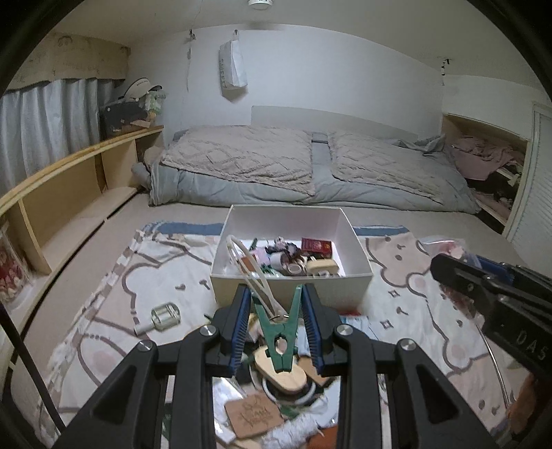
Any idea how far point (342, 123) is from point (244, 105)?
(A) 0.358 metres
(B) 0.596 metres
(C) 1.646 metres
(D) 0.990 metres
B
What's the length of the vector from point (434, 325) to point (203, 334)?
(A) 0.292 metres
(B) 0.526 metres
B
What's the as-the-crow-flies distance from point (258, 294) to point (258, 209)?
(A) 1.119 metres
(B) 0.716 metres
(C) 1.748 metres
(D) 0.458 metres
D
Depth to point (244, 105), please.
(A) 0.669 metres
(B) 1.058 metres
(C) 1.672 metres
B
